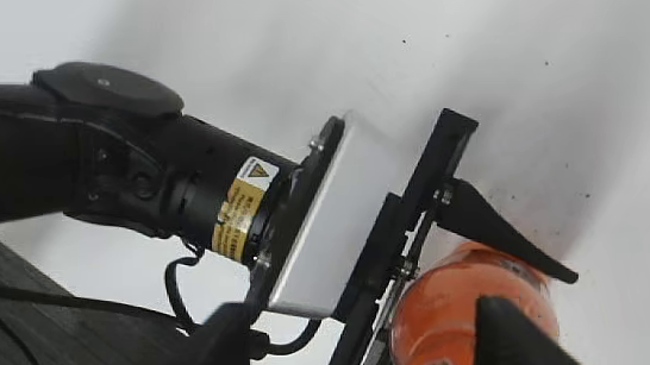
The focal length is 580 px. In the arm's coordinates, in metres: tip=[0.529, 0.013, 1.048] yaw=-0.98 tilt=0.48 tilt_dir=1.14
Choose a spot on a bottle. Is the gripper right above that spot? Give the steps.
Bottle: at (433, 321)
Where the gripper would land: (422, 288)
Offset right in the picture: about 0.007 m
Offset up in the picture: about -0.008 m
Picture right, in the arm's axes = (cos(yaw), sin(yaw)) = (cos(-0.98), sin(-0.98)) = (0.557, -0.830)
Picture up, in the arm's axes = (-sin(yaw), cos(yaw)) = (0.830, 0.557)
Move = offset right * picture right + offset up * picture up = 0.007 * (0.557, -0.830) + (-0.008) * (0.830, 0.557) = (-0.003, -0.010) m
Target = tip + move = (0.529, 0.013) + (-0.003, -0.010) = (0.526, 0.003) m
Distance to move = sqrt((-0.003)^2 + (-0.010)^2) = 0.010 m
Lined up (within 0.02 m)? 0.010 < 0.02, so yes
